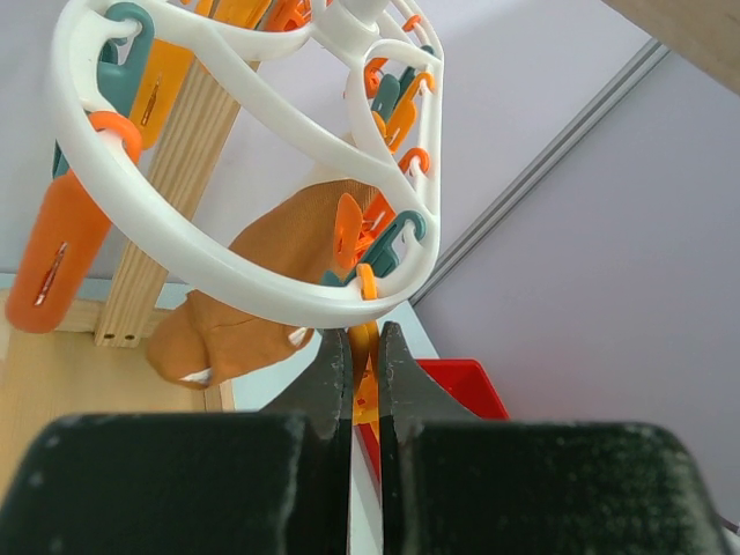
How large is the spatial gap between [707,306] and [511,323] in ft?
1.027

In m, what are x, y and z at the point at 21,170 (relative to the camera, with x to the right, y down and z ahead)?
(-0.342, -0.102, 0.428)

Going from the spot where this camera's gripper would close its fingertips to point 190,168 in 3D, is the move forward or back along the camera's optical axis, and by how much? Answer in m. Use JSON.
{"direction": "forward", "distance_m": 0.228}

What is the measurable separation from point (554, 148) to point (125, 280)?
0.700 m

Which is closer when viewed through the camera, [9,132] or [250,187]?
[9,132]

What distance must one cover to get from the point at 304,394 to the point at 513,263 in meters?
0.827

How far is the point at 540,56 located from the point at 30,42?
0.586 m

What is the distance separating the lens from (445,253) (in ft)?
3.117

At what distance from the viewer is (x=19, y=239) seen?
48.3 cm

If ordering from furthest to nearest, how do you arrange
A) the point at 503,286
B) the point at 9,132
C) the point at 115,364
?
the point at 503,286 > the point at 115,364 > the point at 9,132

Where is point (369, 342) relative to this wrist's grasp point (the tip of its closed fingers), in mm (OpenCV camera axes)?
(0, 1, -22)

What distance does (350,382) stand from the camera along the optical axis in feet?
0.313

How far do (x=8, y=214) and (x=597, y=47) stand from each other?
77.7 cm

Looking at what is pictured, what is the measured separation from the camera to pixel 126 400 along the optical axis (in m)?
0.501

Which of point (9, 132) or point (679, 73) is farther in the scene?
point (679, 73)

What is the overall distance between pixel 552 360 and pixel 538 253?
194 mm

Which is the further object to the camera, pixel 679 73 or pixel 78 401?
pixel 679 73

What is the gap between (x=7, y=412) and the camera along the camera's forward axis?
0.425 metres

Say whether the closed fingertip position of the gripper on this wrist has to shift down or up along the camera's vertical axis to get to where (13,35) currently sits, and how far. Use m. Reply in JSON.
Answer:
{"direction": "up", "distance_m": 0.206}

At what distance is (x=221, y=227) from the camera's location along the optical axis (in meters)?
0.632

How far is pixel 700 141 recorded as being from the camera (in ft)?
2.135

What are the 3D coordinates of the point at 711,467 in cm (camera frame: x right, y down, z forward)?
(47.1, 26.9, 62.8)

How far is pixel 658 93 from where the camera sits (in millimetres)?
691

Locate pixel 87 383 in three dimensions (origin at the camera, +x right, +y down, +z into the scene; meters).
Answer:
(-0.317, 0.117, 0.487)

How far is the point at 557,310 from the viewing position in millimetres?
800

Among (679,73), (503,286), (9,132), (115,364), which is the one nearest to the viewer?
(9,132)

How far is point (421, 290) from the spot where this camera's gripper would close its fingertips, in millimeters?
868
